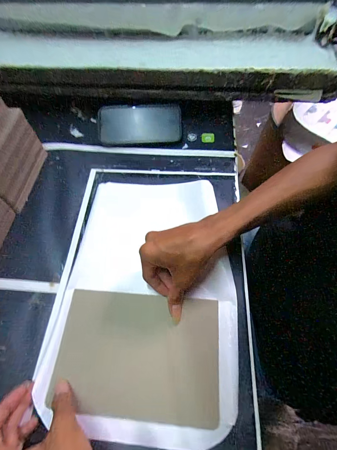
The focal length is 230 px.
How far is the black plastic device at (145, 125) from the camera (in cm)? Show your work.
Endpoints: (98, 126), (181, 123)
Real size ≈ 19.4 cm
Apparent size = sqrt((181 - 98)^2 + (126 - 123)^2) = 83 px
Depth = focal length * real size / apparent size = 230 * 19.4 / 83 = 53.8 cm
